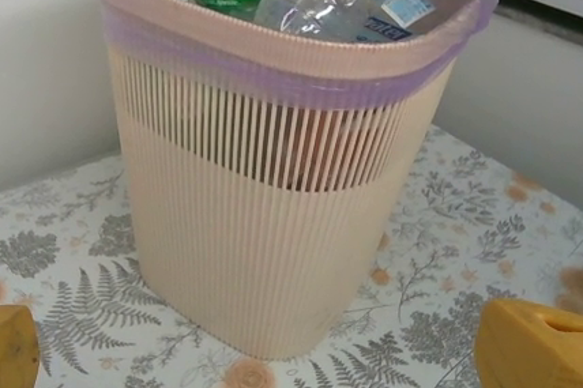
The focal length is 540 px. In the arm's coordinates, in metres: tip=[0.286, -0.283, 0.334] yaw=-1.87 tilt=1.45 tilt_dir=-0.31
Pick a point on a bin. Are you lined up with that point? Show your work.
Bin: at (263, 185)
Where the gripper would land if it went straight down: below the picture
Error right in the picture ≈ 0.016 m
Error up in the picture ≈ 0.200 m
Picture right, in the arm's axes = (cos(yaw), sin(yaw)) = (cos(-1.87), sin(-1.87)) = (-0.295, -0.956)
Picture up, in the arm's axes = (-sin(yaw), cos(yaw)) = (0.956, -0.295)
Move = error right × picture right + error up × picture up = 0.016 × (-0.295, -0.956) + 0.200 × (0.956, -0.295) = (0.186, -0.074) m
New position = tip + move = (0.286, -0.283) + (0.186, -0.074) = (0.472, -0.357) m
Length of the move = √(0.186² + (-0.074)²) = 0.200 m
Lined up (within 0.02 m)? 0.200 ≥ 0.02, so no
